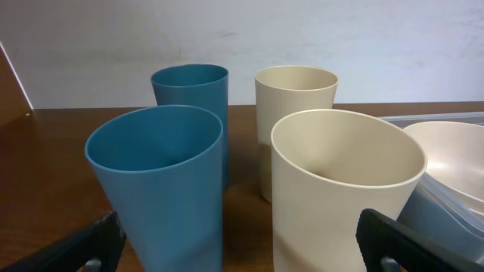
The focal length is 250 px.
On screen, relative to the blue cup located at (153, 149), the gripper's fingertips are lower.
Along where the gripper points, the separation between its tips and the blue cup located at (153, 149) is 11.1 centimeters.
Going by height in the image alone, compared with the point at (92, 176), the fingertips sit lower.
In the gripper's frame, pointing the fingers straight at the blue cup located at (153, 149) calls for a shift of 7.5 centimeters left and 3.0 centimeters down.
